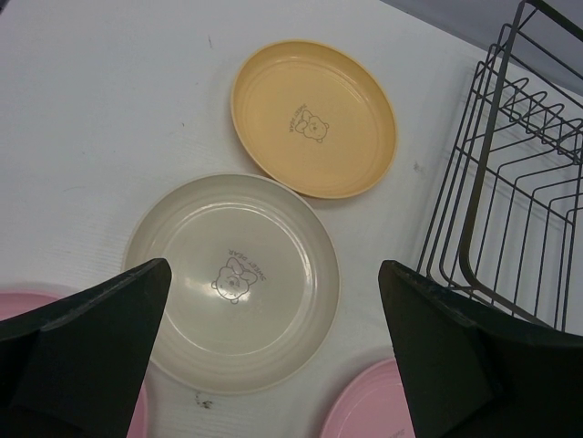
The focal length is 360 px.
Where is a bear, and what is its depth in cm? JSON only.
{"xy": [233, 282], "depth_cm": 33.5}
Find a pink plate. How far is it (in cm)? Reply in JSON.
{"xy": [371, 410], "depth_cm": 34.1}
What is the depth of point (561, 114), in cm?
57.3
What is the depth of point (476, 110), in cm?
51.3
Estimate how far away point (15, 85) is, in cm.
32.9
